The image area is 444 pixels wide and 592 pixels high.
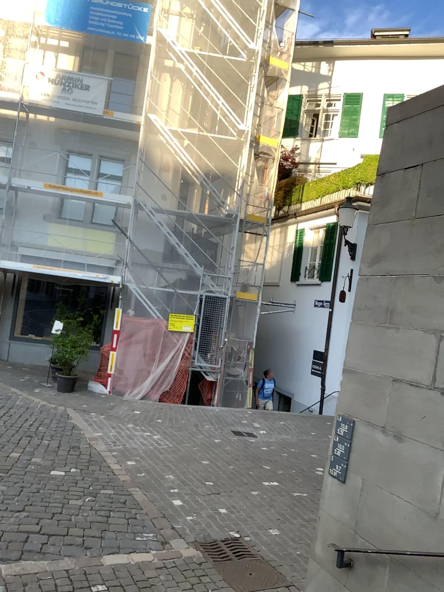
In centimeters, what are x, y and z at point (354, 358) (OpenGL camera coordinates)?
(78, -40, -289)

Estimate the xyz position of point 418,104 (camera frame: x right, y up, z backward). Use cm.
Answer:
(111, 104, -279)

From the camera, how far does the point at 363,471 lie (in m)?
2.66

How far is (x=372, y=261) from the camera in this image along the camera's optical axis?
2.90 meters

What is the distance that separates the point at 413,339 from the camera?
2520 mm

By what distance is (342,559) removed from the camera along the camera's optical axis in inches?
107

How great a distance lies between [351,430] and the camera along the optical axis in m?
2.81

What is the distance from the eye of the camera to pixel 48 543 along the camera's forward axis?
4230mm

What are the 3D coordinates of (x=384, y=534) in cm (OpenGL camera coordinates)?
(81, -122, -246)

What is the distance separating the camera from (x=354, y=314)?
295cm

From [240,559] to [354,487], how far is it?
2272mm

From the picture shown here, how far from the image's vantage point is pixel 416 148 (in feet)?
8.99

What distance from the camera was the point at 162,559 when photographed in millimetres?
4254

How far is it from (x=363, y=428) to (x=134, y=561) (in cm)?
257
